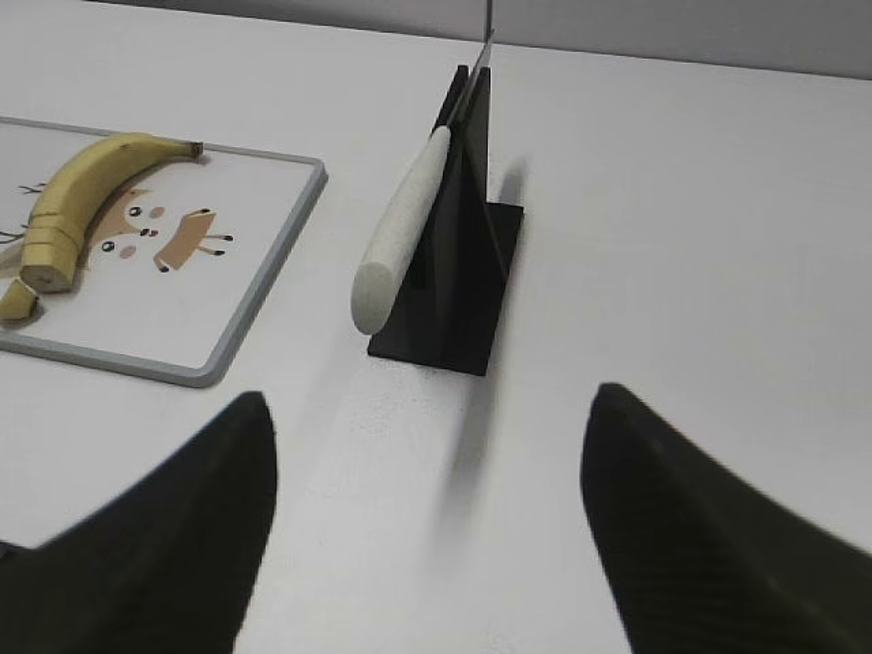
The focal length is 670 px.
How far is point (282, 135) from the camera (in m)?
0.582
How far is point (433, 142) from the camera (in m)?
0.360
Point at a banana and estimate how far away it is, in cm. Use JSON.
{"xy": [89, 177], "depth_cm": 50.1}
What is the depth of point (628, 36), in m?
0.641
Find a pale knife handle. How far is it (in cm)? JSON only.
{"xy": [383, 269], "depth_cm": 27.9}
